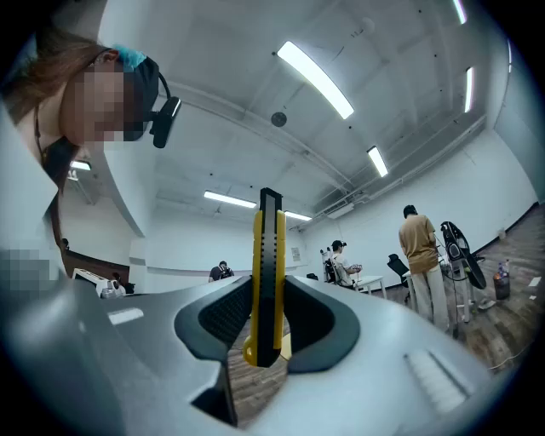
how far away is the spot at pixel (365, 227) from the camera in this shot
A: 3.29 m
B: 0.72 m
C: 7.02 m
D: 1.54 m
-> A: 3.29 m
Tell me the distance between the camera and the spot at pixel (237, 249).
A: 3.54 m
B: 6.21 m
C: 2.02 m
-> A: 3.54 m
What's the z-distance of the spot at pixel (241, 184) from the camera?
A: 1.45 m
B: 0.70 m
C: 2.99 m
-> C: 2.99 m
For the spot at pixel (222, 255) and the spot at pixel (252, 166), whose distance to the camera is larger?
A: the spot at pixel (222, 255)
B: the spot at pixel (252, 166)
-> A: the spot at pixel (222, 255)
